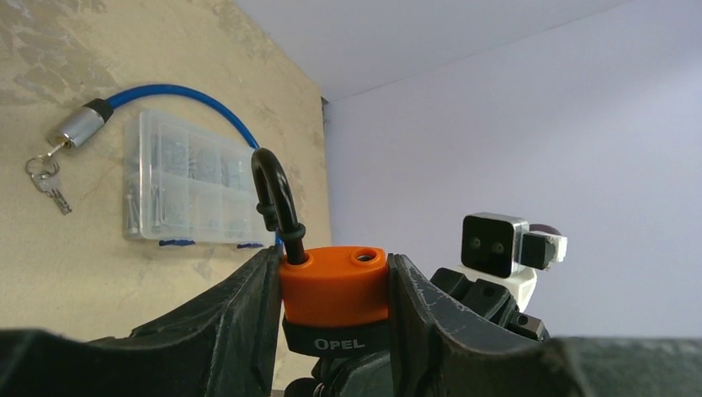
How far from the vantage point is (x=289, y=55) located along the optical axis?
767 mm

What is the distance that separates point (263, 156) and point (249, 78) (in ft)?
1.78

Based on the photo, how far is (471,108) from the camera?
780 mm

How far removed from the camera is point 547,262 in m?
0.24

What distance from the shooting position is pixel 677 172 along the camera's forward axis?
591 mm

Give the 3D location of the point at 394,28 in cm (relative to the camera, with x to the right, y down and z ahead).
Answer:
(8.7, -34.1, 72.2)

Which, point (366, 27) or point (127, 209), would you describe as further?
point (366, 27)

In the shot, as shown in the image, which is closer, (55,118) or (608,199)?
(55,118)

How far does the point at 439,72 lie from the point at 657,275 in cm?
57.3

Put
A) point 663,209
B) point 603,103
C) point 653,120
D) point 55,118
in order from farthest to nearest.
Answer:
point 603,103
point 653,120
point 663,209
point 55,118

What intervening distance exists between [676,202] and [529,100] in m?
0.31

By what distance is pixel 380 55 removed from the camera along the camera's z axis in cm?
79.6

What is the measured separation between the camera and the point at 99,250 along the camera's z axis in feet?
1.10

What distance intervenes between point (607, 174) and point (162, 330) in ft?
2.47

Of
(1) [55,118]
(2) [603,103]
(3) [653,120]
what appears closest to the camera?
(1) [55,118]

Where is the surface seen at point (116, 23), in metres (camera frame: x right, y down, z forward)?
(-0.259, -0.193, 0.401)

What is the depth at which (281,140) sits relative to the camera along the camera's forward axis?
0.68 metres

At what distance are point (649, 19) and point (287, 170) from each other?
742 mm

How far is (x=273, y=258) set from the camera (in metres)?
0.13

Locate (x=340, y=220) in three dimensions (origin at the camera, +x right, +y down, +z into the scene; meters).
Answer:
(-0.024, 0.052, 0.835)

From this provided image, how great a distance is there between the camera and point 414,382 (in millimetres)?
86

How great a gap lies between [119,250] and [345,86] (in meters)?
0.66

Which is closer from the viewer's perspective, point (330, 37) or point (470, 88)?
point (330, 37)
